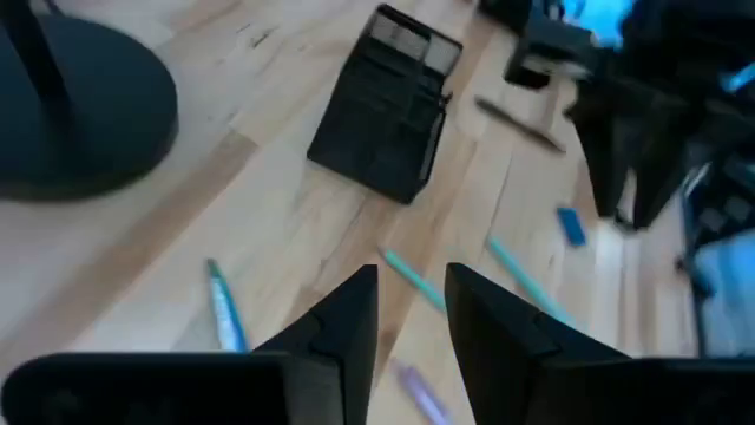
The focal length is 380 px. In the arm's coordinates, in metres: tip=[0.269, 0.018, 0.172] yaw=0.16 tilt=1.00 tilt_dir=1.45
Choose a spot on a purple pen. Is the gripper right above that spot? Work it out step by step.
Purple pen: pixel (415, 385)
Spot straight below the gripper: (286, 388)
Offset right in the picture ≈ 0.093 m
Offset up in the picture ≈ 0.007 m
Picture right, in the arm's axes = (cos(yaw), sin(yaw)) = (cos(0.16), sin(0.16)) = (0.987, 0.159)
Picture up, in the arm's axes = (-sin(yaw), cos(yaw)) = (-0.159, 0.987)
Move = offset right × picture right + offset up × picture up = 0.093 × (0.987, 0.159) + 0.007 × (-0.159, 0.987) = (0.091, 0.022) m
Goal = tip + move = (0.269, 0.018) + (0.091, 0.022) = (0.360, 0.040) m
Distance to move = √(0.091² + 0.022²) = 0.094 m
Lined up (within 0.02 m)? 0.094 ≥ 0.02, so no
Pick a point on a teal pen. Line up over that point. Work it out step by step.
Teal pen: pixel (517, 272)
Spot straight below the gripper: (286, 388)
Offset right in the picture ≈ 0.203 m
Offset up in the picture ≈ 0.114 m
Picture right, in the arm's axes = (cos(yaw), sin(yaw)) = (cos(0.16), sin(0.16)) = (0.987, 0.159)
Picture up, in the arm's axes = (-sin(yaw), cos(yaw)) = (-0.159, 0.987)
Move = offset right × picture right + offset up × picture up = 0.203 × (0.987, 0.159) + 0.114 × (-0.159, 0.987) = (0.182, 0.145) m
Goal = tip + move = (0.269, 0.018) + (0.182, 0.145) = (0.451, 0.163) m
Distance to move = √(0.182² + 0.145²) = 0.233 m
Lined up before the move (within 0.02 m)? 0.233 ≥ 0.02, so no
